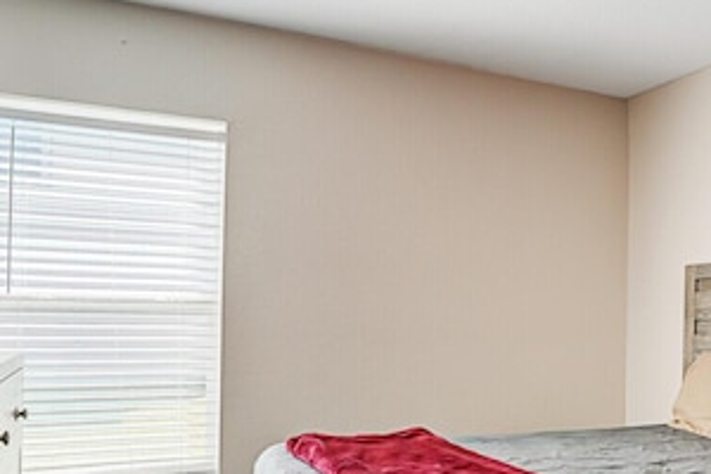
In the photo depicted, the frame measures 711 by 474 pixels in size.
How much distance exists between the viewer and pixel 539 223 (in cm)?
388

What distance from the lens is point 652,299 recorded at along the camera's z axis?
3.85 meters

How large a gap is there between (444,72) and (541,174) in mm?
732

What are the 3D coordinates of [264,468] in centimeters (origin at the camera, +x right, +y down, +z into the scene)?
(-30, 78, 251)

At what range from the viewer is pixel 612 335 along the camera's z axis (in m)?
3.98

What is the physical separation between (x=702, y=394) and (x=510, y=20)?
1828 millimetres

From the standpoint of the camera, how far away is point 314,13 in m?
3.28

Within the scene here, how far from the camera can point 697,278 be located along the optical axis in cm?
350

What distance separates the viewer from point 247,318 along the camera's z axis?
3.30 meters

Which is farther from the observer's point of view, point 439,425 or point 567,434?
point 439,425

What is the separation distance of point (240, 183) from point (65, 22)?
0.89m

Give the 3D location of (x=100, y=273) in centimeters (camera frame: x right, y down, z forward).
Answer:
(-102, 16, 320)

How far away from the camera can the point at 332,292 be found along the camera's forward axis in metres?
3.44

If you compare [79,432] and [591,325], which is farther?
[591,325]

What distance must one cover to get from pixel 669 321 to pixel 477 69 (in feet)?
5.36

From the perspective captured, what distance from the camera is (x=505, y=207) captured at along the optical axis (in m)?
3.82

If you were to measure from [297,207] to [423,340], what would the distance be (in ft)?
2.85

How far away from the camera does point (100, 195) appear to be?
3221mm

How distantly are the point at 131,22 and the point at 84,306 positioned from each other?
1172mm

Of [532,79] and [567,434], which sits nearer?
[567,434]

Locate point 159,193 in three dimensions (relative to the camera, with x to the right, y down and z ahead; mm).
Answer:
(-799, -170, 3298)
